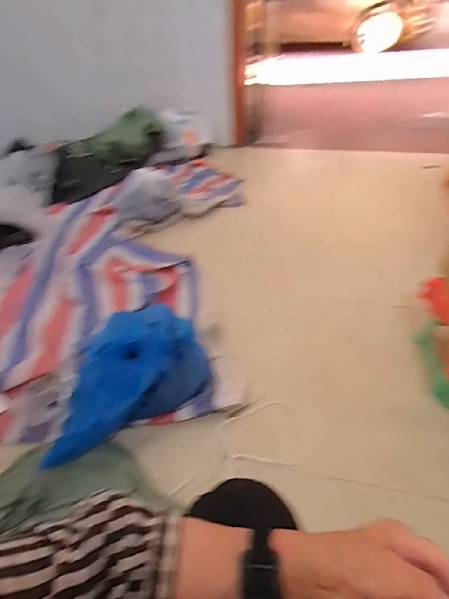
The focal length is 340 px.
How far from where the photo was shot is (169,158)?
209.6cm

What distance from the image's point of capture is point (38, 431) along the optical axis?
89.4 centimetres

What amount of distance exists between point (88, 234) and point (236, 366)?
1.000 meters

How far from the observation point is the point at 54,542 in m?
0.275

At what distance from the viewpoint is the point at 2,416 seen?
951 mm

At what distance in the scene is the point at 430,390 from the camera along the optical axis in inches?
38.42

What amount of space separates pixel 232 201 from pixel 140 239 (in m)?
0.512

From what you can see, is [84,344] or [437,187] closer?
[84,344]

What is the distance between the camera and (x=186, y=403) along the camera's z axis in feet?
2.962

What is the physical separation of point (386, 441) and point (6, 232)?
1.742 m

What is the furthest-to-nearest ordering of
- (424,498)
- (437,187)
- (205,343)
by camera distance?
1. (437,187)
2. (205,343)
3. (424,498)

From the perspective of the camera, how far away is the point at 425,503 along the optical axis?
0.741 m

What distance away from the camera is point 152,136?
6.476 ft

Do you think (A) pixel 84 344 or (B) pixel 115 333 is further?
(A) pixel 84 344

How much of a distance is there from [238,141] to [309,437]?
2019mm

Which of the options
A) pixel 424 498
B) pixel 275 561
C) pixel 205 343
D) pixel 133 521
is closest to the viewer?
pixel 275 561

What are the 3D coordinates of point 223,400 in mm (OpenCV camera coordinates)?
(-2, 270, 897)

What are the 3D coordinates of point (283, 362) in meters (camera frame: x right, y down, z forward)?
(0.190, 0.204, 1.079)

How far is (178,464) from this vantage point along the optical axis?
86.4cm

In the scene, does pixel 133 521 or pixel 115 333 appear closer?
pixel 133 521

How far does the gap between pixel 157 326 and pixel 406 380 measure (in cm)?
74.9

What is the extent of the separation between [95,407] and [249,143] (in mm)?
2085

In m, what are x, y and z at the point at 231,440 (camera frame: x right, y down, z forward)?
(0.019, 0.369, 0.879)
